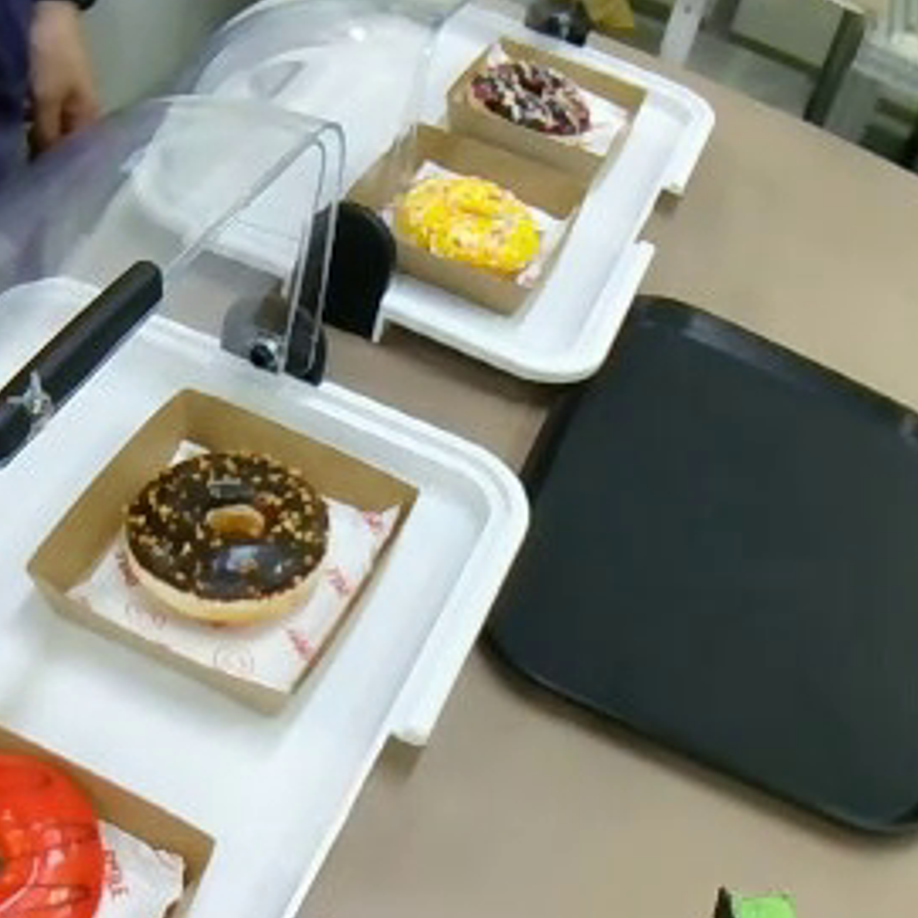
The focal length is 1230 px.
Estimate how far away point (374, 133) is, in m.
0.644
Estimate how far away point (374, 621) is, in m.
0.560
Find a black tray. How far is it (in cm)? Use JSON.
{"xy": [740, 577], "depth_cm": 62.4}
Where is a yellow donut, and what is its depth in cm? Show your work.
Pixel: (462, 218)
Endpoints: (399, 201), (540, 239)
Span in the image = sqrt((540 - 399)^2 + (239 - 201)^2) = 146 px
Actual span: about 9.1 cm
Distance = focal length * actual span / span in the image = 1230 * 9.1 / 146 = 76.7 cm
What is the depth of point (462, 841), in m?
0.500
